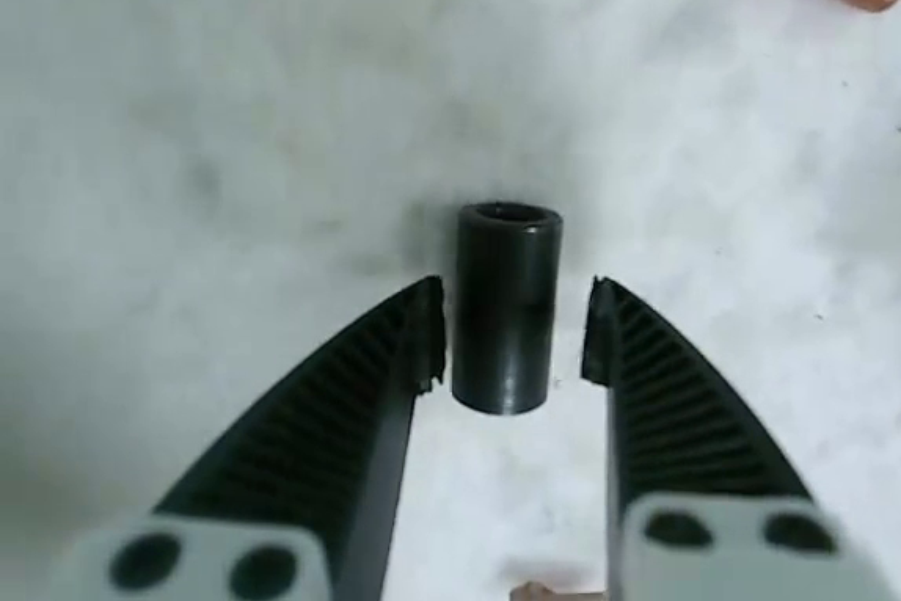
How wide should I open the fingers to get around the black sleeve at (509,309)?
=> 1.7 centimeters wide.
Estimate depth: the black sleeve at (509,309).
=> 11.5 centimeters from the camera.
